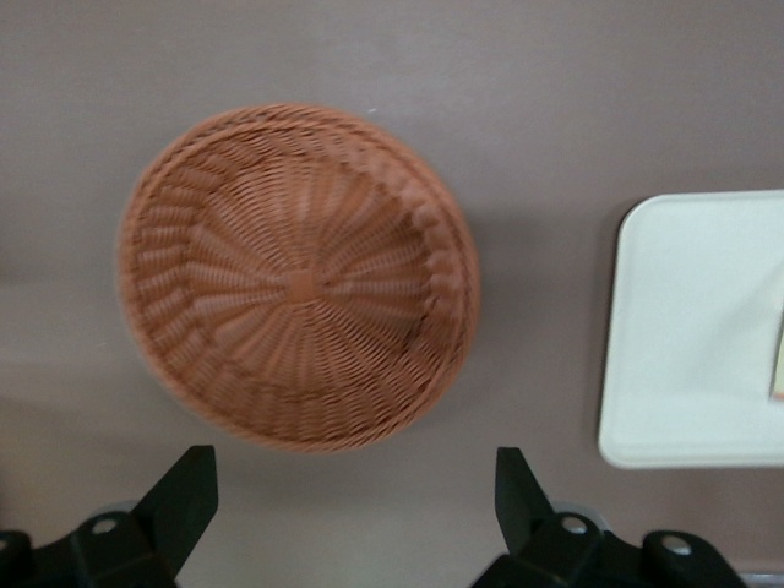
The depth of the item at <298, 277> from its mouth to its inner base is 5.0 centimeters.
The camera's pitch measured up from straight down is 18°.
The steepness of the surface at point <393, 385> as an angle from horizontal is 51°.
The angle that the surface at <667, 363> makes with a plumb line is 90°.
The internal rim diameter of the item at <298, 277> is 27.4 centimeters.
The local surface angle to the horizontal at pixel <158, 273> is 59°.
